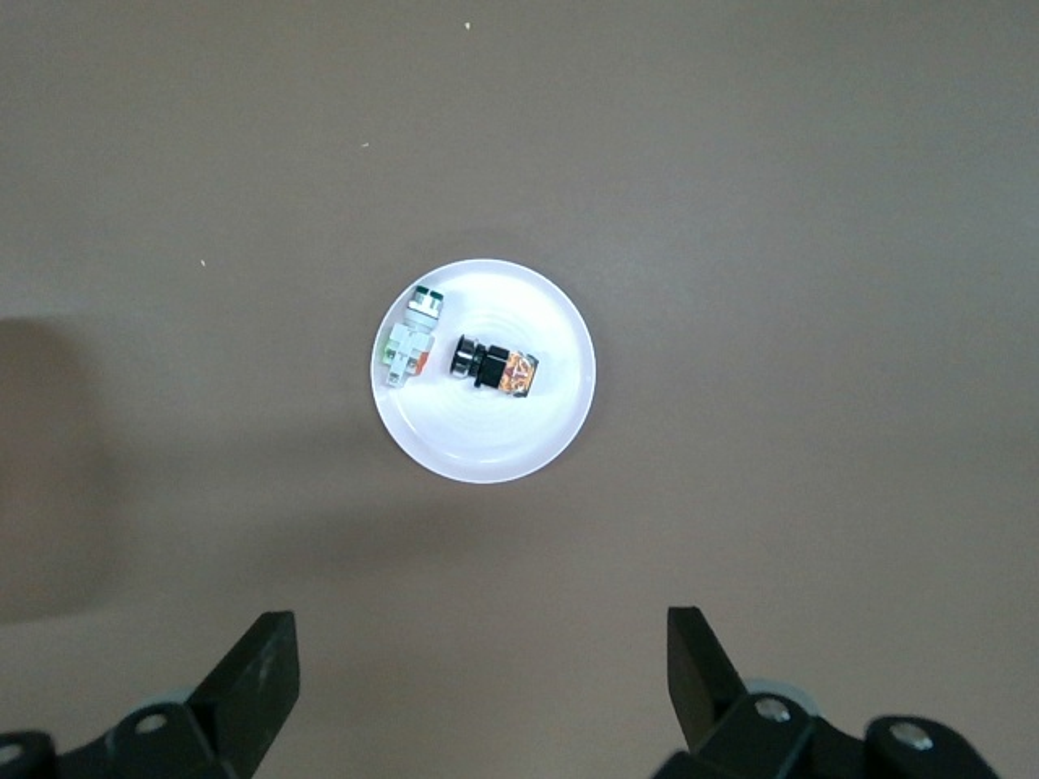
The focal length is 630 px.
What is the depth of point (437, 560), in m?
0.544
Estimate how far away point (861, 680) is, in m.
0.563
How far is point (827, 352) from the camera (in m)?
0.539
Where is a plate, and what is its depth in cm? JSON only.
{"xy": [471, 434], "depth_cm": 53.5}
